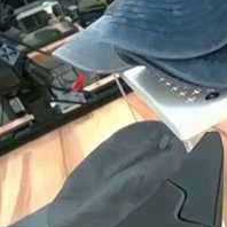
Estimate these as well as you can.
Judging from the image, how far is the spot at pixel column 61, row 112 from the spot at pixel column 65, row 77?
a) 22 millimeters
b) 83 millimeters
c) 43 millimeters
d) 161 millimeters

b

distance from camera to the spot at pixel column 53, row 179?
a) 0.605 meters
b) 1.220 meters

a

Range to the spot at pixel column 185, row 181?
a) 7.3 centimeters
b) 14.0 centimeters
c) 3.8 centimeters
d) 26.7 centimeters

a

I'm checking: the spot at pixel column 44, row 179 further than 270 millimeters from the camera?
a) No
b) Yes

b

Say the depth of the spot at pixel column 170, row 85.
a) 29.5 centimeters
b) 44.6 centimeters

a

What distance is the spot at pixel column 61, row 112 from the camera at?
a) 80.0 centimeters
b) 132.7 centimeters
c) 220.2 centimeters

a

